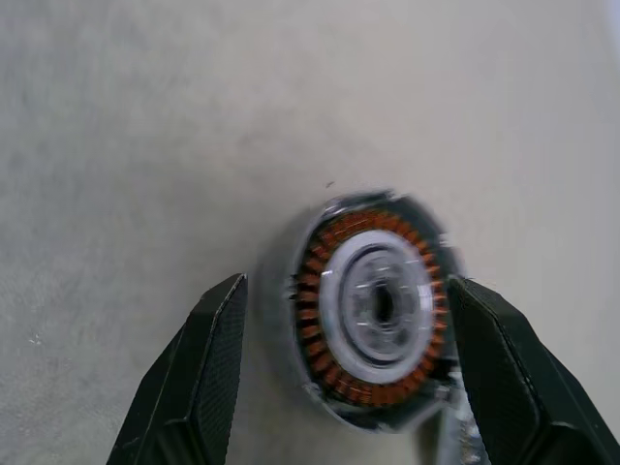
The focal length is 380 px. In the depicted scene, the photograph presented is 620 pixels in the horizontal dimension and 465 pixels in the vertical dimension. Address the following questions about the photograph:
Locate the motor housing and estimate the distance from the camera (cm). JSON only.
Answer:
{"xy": [372, 305], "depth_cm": 13.2}

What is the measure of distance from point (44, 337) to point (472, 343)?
110 millimetres

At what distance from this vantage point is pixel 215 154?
0.455ft

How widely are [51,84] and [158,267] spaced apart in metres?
0.066

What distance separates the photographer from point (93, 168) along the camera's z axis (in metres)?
0.118

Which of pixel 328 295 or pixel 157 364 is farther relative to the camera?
pixel 328 295

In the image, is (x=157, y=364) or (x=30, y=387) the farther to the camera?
(x=30, y=387)

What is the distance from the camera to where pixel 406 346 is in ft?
0.435

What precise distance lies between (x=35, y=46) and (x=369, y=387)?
0.152m

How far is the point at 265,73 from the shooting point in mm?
164

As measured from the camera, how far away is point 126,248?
11.7cm

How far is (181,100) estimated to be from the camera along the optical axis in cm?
13.8

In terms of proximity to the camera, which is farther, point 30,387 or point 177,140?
point 177,140

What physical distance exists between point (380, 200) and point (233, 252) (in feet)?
0.185

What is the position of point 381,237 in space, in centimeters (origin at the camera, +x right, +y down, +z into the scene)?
(2.6, 0.2, 13.4)

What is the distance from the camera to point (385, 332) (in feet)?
0.429

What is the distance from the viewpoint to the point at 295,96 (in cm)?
17.0

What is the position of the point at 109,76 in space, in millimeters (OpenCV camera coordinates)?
(-66, -53, 128)
